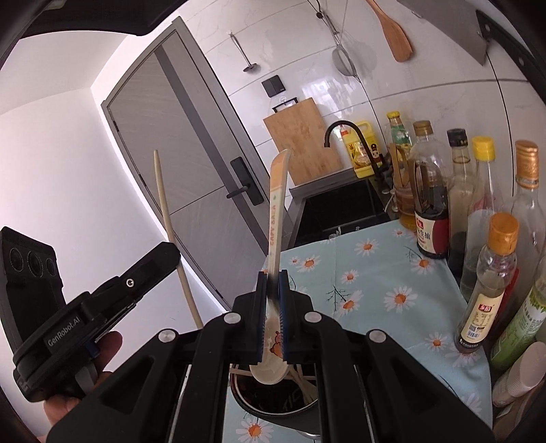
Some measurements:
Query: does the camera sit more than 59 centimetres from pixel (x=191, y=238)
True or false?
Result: true
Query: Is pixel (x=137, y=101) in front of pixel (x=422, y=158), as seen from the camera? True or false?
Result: false
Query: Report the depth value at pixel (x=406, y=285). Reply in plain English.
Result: 32.0 centimetres from the camera.
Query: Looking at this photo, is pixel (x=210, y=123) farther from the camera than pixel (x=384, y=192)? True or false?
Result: true
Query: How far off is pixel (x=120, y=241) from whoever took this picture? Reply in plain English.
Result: The camera is 114.5 centimetres from pixel (x=120, y=241).
